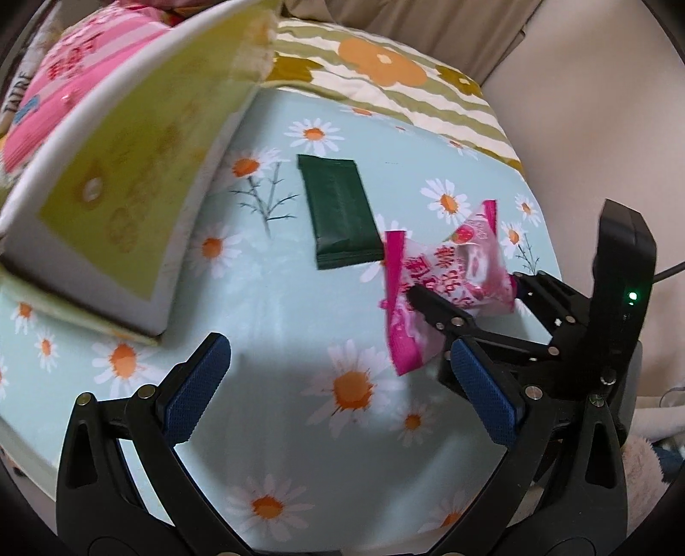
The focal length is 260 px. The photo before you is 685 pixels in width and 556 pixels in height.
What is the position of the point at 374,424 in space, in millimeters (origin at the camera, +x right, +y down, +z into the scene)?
(21, 102, 143)

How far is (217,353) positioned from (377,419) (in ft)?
0.357

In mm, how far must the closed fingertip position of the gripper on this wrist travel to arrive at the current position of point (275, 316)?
46

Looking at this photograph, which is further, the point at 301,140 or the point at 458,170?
the point at 458,170

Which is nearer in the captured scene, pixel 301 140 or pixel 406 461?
pixel 406 461

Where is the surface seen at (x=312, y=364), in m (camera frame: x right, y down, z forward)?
(-0.017, 0.060, 0.149)

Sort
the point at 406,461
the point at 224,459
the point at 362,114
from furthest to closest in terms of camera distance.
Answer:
the point at 362,114 > the point at 406,461 > the point at 224,459

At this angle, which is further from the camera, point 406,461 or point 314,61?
point 314,61

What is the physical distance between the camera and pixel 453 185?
0.835 feet

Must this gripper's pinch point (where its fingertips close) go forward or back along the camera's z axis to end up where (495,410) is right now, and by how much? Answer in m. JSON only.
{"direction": "back", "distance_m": 0.067}

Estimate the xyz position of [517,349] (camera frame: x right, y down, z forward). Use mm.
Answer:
(89, 44, 107)

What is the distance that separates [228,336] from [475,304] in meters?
0.151

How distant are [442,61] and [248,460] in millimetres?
1485

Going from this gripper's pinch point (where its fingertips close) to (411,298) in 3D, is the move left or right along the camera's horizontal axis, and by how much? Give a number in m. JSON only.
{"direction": "right", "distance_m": 0.043}

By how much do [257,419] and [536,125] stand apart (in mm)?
1135

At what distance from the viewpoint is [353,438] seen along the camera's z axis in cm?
13.6

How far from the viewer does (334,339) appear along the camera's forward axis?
0.519ft

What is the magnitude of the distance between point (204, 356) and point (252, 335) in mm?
62

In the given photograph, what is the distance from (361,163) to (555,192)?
80.0 centimetres

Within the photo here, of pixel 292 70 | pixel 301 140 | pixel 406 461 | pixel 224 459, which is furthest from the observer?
pixel 292 70

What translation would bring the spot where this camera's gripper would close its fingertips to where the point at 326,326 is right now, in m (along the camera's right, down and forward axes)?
(-0.009, 0.004, 0.030)

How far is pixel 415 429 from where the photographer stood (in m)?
0.147

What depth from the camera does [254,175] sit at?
7.27 inches

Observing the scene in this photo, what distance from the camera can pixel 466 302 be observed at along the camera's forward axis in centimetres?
14.9

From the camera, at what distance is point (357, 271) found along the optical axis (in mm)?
180

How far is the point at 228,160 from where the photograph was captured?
0.182 meters

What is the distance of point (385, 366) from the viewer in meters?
0.160
